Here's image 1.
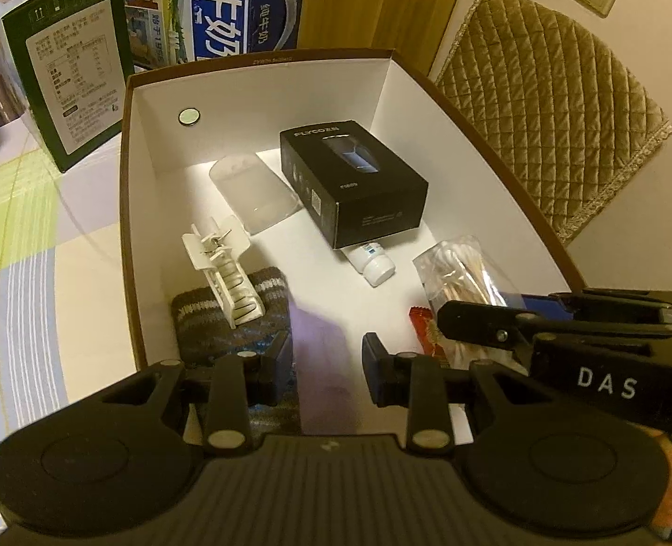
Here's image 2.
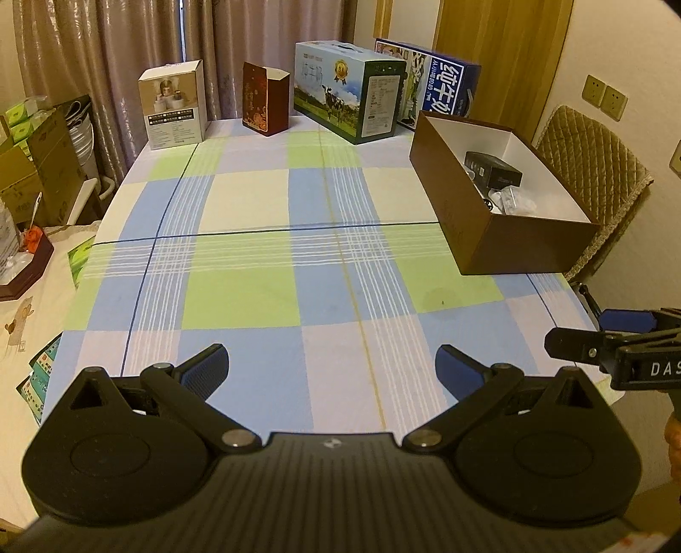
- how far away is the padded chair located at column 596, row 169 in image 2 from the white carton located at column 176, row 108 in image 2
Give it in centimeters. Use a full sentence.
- The Euclidean distance from the white carton located at column 176, row 108 in image 2 to the padded chair located at column 596, row 169 in image 2 measures 110.7 cm.
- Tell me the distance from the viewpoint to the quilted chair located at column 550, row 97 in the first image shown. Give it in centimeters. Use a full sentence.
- The scene depth at the quilted chair located at column 550, row 97 in the first image shown is 44.4 cm.
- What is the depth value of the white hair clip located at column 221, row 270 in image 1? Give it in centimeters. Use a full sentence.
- In camera coordinates, the white hair clip located at column 221, row 270 in image 1 has a depth of 22.4 cm.
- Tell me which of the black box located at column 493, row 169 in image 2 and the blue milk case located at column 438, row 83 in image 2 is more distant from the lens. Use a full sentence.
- Of the black box located at column 493, row 169 in image 2 and the blue milk case located at column 438, row 83 in image 2, the more remote from the camera is the blue milk case.
